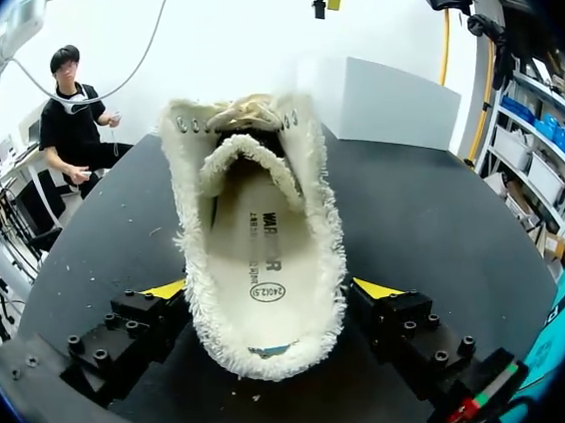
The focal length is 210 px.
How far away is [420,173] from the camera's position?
0.852ft

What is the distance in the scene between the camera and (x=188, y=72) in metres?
1.178

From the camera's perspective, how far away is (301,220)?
12.7 centimetres

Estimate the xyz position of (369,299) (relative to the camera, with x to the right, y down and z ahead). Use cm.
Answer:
(3.9, 3.9, 8.1)

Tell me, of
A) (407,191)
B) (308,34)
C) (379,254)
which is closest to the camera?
(379,254)

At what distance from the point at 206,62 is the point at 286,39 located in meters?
0.594

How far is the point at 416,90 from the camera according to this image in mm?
271

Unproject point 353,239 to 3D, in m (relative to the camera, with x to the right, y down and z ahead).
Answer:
(0.057, 0.023, 0.161)

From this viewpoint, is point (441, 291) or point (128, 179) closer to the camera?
point (441, 291)

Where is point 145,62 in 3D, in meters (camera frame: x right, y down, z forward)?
(-1.027, -1.137, 1.038)

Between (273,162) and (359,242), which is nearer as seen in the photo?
(273,162)

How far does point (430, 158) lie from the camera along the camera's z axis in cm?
31.0

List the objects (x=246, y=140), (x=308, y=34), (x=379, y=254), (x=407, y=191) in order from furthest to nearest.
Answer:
(x=308, y=34) > (x=407, y=191) > (x=379, y=254) > (x=246, y=140)

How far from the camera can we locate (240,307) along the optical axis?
9.0 cm

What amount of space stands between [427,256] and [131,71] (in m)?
1.931

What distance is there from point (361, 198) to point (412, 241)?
0.229ft

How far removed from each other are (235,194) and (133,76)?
1801mm

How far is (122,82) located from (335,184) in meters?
1.867

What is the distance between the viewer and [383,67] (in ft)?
0.814

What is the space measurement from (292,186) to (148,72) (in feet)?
5.781

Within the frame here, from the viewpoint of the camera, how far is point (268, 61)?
47.46 inches

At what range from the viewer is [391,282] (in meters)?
0.130

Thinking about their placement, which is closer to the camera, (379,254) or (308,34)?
(379,254)
